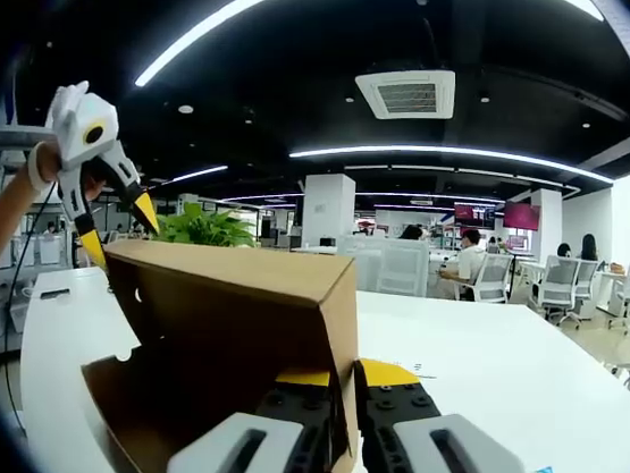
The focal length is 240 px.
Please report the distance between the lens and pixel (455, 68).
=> about 1.58 meters
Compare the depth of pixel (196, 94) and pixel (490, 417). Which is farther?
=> pixel (196, 94)
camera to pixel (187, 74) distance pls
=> about 1.88 meters
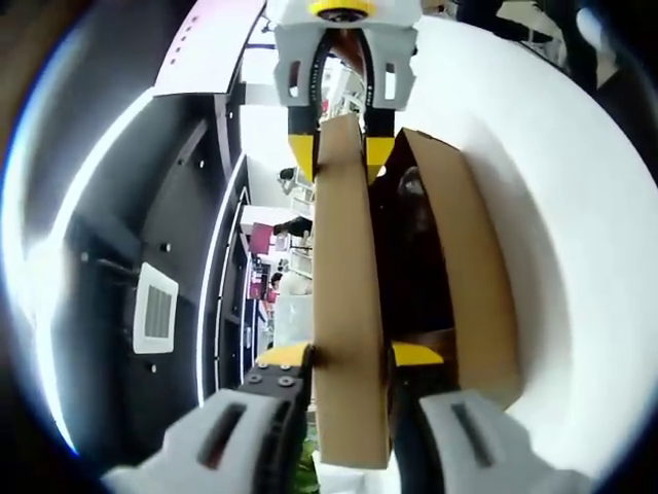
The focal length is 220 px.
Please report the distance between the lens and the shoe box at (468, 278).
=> about 0.14 meters
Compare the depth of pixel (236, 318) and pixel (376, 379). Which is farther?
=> pixel (236, 318)
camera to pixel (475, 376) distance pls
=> about 0.11 meters
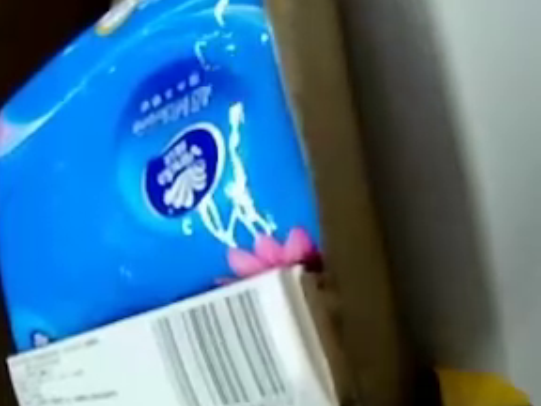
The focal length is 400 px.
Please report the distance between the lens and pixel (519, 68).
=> about 0.12 meters
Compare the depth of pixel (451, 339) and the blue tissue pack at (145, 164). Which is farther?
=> pixel (451, 339)
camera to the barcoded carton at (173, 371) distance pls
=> about 0.08 meters
